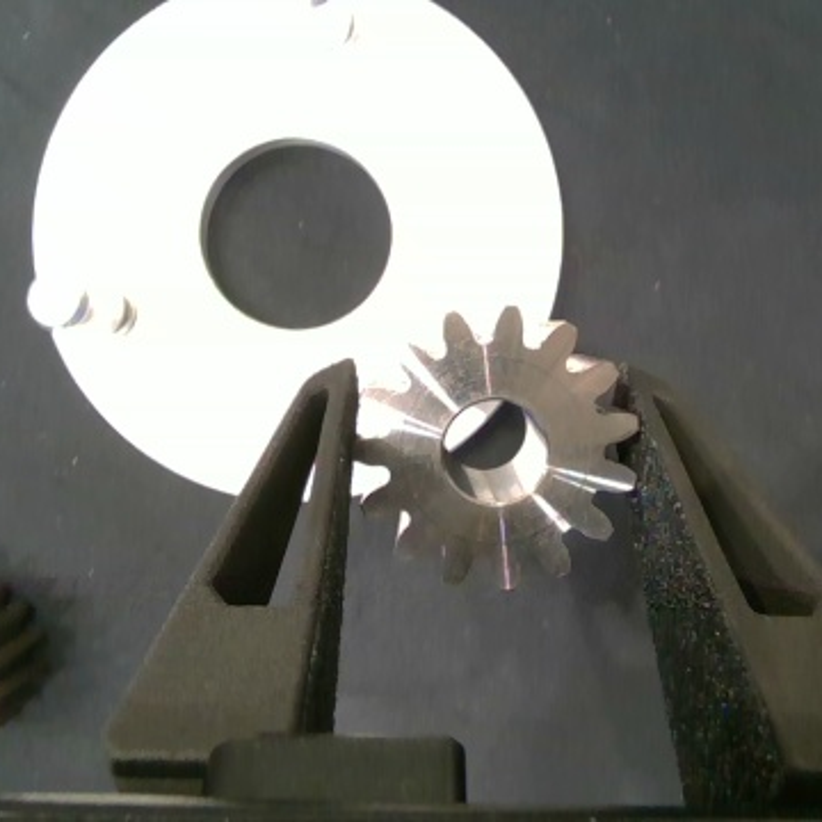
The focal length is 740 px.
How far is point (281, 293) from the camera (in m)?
0.198
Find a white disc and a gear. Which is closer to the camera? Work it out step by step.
White disc: at (368, 78), depth ≈ 19.1 cm
Gear: at (485, 512), depth ≈ 10.9 cm
Comparison: 10.9 < 19.1
Closer: gear
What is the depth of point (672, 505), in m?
0.094
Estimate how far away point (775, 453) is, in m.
0.200
